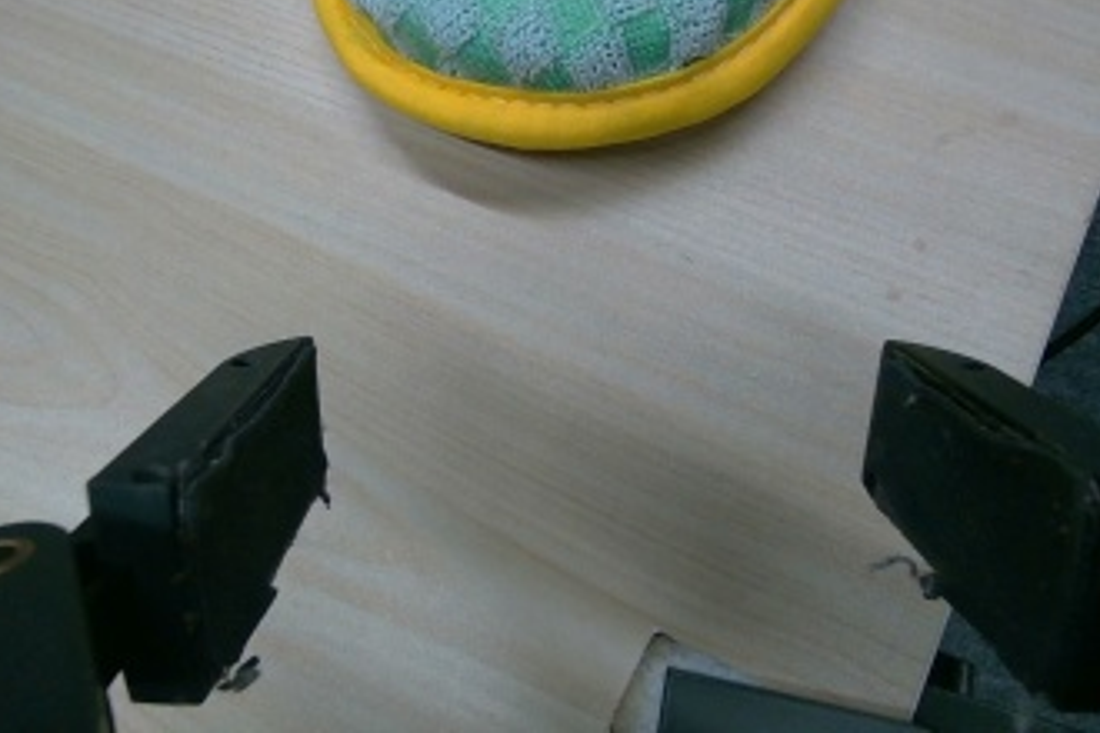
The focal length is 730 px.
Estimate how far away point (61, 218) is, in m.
0.169
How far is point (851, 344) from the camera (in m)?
0.138
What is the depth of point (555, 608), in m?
0.135
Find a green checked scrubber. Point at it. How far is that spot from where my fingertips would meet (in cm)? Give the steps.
Where the fingertips would meet: pixel (586, 374), depth ≈ 11.2 cm
Green checked scrubber: pixel (548, 41), depth ≈ 13.1 cm
Forward = object depth - fingertip depth = 13.1 - 11.2 = 1.9 cm
Right of the fingertips ≈ -0.5 cm
Down from the fingertips ≈ -5.9 cm
Total distance = sqrt(forward^2 + right^2 + down^2) = sqrt(1.9^2 + (-0.5)^2 + (-5.9)^2) = 6.2 cm
